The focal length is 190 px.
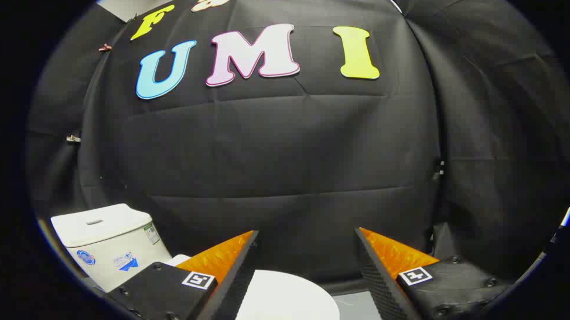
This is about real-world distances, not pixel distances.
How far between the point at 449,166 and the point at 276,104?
775 mm

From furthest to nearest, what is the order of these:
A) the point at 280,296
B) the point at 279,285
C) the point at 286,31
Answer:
the point at 286,31, the point at 279,285, the point at 280,296

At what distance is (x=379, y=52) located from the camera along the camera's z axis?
0.640 m

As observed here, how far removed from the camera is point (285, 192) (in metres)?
0.657

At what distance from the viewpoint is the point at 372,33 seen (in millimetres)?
636

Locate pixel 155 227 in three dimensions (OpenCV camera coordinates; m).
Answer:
(-0.581, 0.342, 0.654)

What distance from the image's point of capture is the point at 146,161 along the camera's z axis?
65.8cm

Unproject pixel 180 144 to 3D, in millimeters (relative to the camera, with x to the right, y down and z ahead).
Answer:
(-406, -66, 661)

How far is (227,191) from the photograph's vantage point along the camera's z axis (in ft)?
2.156

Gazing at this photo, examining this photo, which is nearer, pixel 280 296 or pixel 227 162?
pixel 280 296

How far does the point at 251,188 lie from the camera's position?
65.7 cm

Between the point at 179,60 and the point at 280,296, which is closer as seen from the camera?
the point at 280,296

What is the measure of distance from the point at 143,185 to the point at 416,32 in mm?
1538

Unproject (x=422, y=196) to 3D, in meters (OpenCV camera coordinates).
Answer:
(0.578, 0.189, 0.655)

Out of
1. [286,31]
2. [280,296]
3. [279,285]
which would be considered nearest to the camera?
[280,296]

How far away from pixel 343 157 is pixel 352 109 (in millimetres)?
208

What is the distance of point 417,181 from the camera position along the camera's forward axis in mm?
652

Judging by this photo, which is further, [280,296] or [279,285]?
[279,285]

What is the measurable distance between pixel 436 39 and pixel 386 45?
271 mm

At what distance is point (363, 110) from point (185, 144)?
0.687 metres

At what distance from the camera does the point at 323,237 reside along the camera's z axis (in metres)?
0.661

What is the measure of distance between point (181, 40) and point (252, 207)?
0.950 meters

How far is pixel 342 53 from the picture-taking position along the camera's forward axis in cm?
64.6
